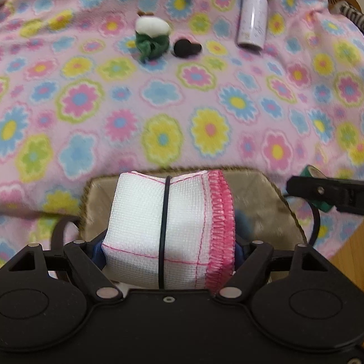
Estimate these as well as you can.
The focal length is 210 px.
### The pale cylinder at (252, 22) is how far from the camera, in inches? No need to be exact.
14 in

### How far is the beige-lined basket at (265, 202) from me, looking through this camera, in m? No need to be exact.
0.26 m

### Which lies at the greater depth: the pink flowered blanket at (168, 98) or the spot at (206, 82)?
the spot at (206, 82)

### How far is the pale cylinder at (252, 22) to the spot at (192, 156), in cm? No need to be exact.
38 cm

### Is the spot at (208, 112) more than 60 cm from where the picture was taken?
no

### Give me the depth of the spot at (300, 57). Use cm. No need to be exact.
36 cm

